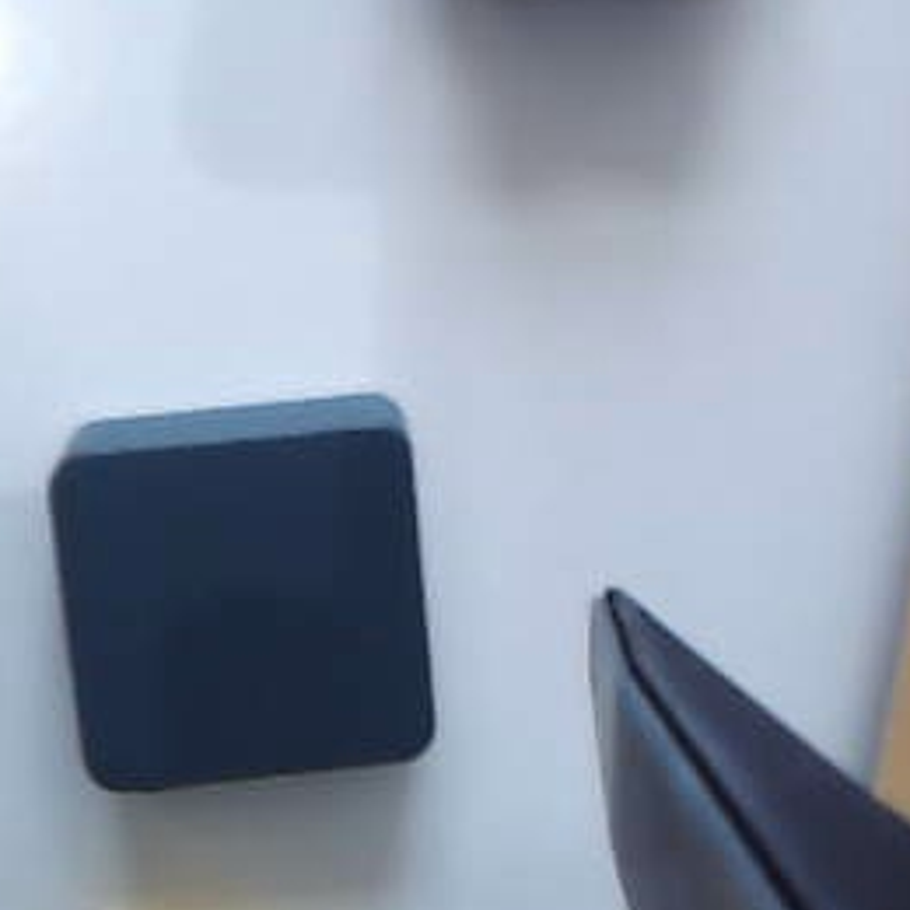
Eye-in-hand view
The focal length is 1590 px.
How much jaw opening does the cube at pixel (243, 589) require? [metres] 0.031 m
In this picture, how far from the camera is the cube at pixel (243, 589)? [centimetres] 13.4 cm
